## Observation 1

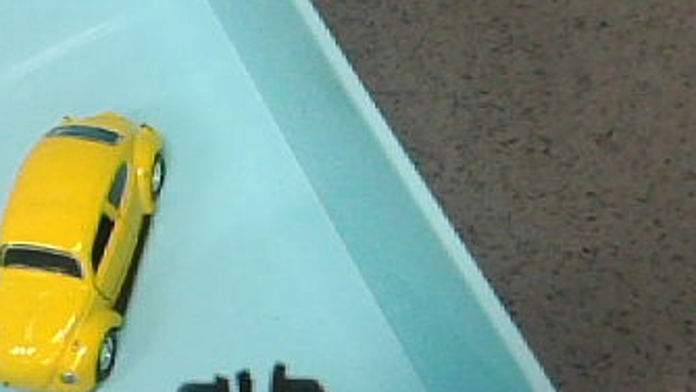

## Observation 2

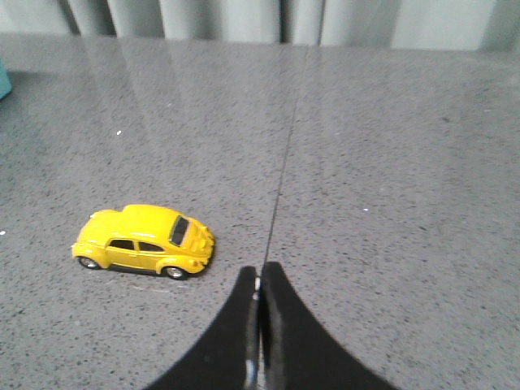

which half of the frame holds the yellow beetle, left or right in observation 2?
left
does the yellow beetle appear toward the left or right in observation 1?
left
